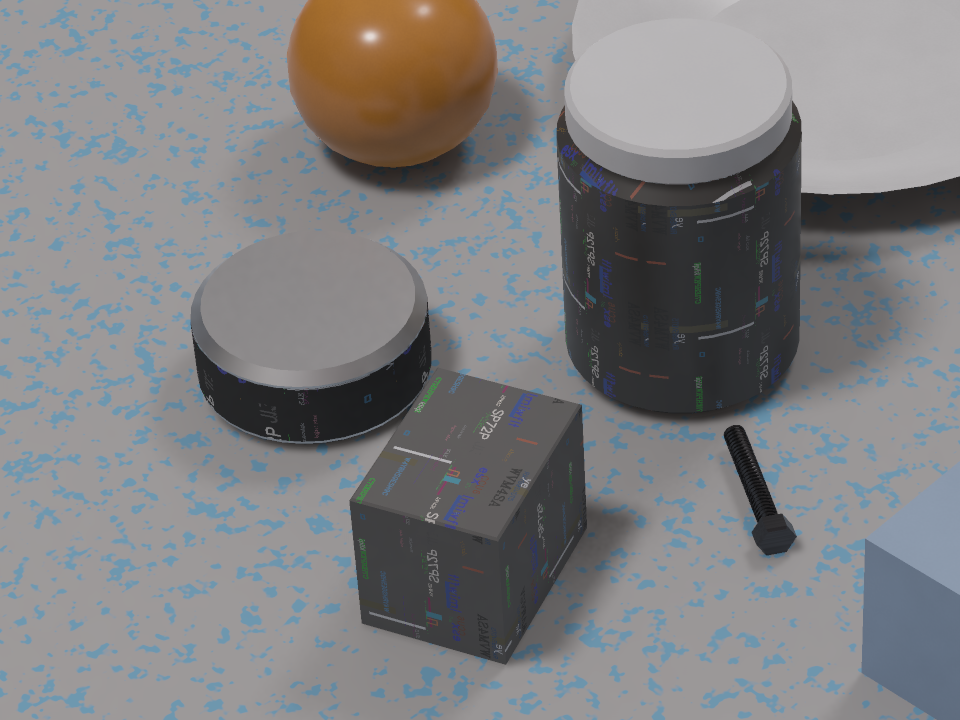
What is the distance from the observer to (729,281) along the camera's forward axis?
4.145 ft

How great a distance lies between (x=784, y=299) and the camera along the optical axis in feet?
4.233

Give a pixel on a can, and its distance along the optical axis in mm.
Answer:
(311, 337), 1296 mm

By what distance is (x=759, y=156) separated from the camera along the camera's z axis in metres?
1.240

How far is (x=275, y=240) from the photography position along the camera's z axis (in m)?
1.337

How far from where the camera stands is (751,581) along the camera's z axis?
124.4cm

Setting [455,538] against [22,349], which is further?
[22,349]

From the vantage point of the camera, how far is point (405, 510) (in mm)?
1193

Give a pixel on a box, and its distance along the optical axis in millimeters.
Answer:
(470, 514), 1190 millimeters

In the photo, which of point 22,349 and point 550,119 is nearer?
point 22,349

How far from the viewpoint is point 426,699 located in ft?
3.971

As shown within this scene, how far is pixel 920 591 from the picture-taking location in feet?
3.813

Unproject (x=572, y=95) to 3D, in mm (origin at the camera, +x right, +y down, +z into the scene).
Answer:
(32, -90, 1254)

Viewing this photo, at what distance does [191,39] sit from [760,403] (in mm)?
318

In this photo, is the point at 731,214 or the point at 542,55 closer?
the point at 731,214

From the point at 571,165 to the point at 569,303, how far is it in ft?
0.221

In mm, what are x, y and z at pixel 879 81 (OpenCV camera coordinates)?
(157, -109, 1441)

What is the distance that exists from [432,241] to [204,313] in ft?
0.380

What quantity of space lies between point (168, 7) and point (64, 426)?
254 millimetres
